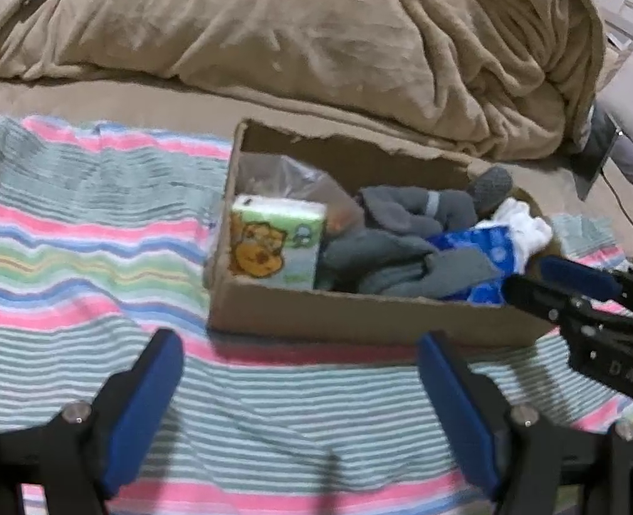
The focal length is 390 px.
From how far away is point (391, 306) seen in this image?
19.1 cm

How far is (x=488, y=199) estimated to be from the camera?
262mm

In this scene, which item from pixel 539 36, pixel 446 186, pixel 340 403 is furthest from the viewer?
pixel 539 36

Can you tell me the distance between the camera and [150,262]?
0.222 metres

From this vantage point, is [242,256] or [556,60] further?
[556,60]

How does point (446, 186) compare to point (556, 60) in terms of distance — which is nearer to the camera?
point (446, 186)

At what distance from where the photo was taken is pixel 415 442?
0.206 meters

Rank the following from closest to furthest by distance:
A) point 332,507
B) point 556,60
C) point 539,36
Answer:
point 332,507 < point 539,36 < point 556,60

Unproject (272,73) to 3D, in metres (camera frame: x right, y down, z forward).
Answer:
(-0.051, -0.219, 0.419)

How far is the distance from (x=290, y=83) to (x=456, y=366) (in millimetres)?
418

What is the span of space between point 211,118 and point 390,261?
0.286m

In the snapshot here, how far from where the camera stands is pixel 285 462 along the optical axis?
178mm

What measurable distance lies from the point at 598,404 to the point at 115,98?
1.908ft

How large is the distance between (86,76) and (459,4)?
1.663 feet

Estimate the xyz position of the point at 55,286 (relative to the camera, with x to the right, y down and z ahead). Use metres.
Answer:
(-0.156, 0.020, 0.192)

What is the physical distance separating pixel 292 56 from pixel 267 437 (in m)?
0.398

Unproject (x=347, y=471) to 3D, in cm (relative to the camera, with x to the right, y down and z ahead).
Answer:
(1.8, 11.8, 18.8)

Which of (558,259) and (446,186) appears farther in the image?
(446,186)

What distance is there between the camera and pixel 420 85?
17.85 inches

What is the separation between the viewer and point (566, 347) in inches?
11.34

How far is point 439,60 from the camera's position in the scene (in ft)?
1.467

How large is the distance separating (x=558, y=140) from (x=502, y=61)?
0.838 feet

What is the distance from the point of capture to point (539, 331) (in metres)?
0.253
